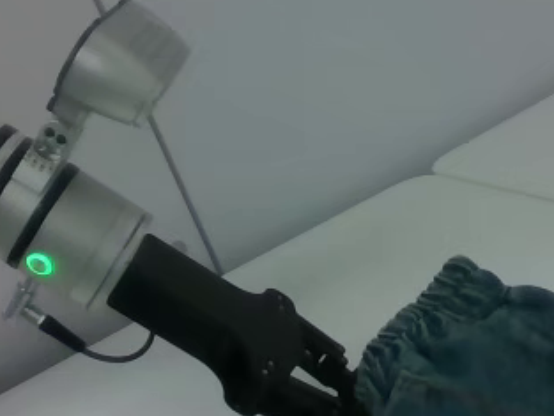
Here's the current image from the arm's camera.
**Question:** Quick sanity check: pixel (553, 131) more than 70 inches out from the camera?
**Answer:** nope

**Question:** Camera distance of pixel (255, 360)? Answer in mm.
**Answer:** 502

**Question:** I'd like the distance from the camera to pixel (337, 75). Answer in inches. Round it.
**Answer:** 35

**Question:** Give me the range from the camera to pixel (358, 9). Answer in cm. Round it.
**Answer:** 89

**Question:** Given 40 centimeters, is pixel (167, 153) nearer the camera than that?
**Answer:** nope

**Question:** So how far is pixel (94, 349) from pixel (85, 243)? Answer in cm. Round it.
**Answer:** 40

